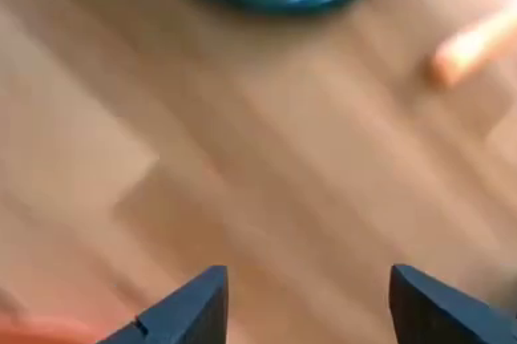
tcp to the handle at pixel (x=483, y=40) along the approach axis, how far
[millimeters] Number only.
154
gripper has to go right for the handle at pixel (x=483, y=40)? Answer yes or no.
yes
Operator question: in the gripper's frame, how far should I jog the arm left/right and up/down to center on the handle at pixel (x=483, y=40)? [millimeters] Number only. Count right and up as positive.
[103, 60]
